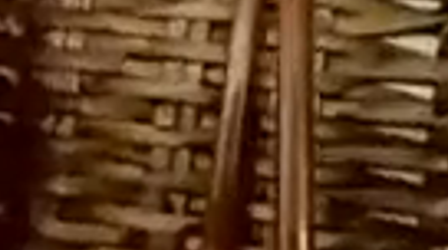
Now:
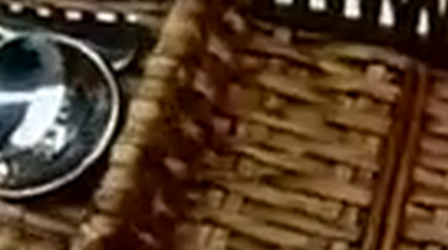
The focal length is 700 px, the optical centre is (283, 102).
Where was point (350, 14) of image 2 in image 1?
out of view
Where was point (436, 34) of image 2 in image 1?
out of view
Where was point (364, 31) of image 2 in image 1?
out of view
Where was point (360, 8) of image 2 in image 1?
out of view
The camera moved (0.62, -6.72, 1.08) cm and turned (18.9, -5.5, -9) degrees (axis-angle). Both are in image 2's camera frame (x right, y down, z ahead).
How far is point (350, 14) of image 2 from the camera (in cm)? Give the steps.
In image 1: out of view, so can't triangulate
Depth by eye ≈ 16.9 cm
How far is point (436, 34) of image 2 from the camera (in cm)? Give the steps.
In image 1: out of view, so can't triangulate
Depth by eye ≈ 16.3 cm
